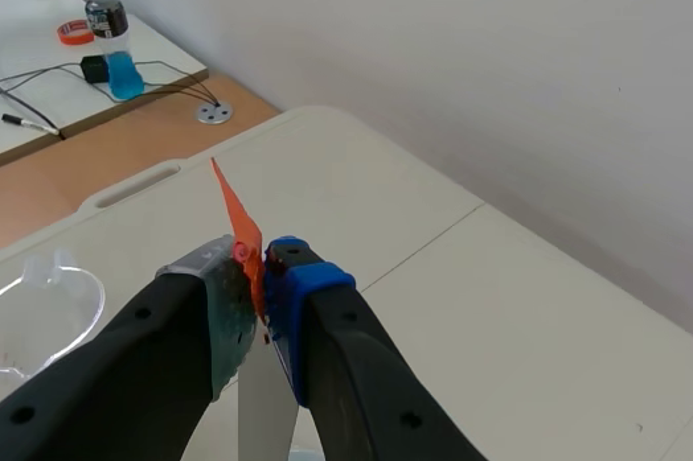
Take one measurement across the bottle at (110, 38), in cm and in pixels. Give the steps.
Real span ~ 6.0 cm
Endpoints: (98, 43), (128, 33)
Apparent span = sqrt((128 - 98)**2 + (43 - 33)**2) = 32 px
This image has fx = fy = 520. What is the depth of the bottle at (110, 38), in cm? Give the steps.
Distance = focal length * real span / apparent span = 520 * 6.0 / 32 = 97.5 cm
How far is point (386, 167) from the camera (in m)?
0.584
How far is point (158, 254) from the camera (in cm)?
50.5
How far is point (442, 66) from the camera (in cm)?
67.5
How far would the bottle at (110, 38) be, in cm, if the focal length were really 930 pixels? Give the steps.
Distance = focal length * real span / apparent span = 930 * 6.0 / 32 = 174.4 cm
